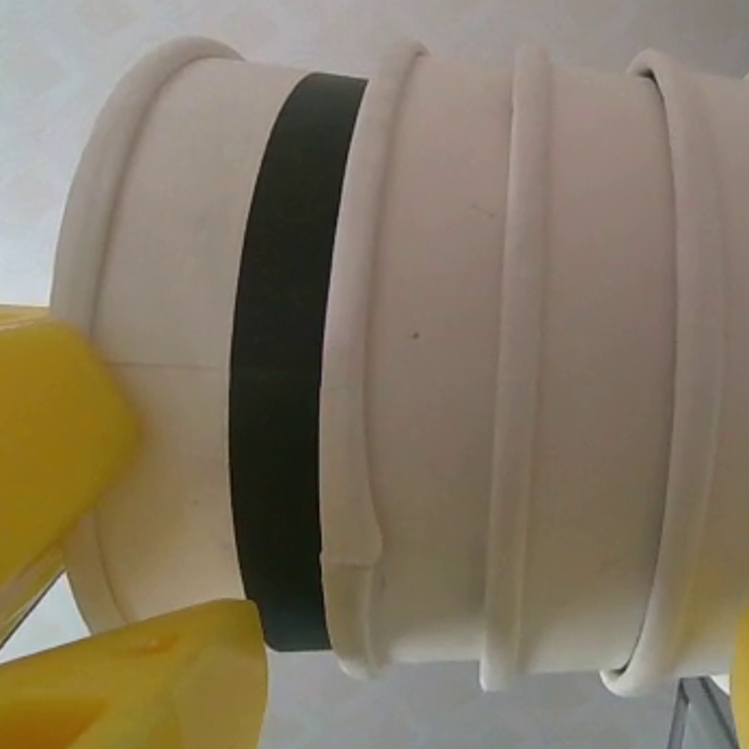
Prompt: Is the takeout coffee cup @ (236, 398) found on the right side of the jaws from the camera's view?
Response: Nope.

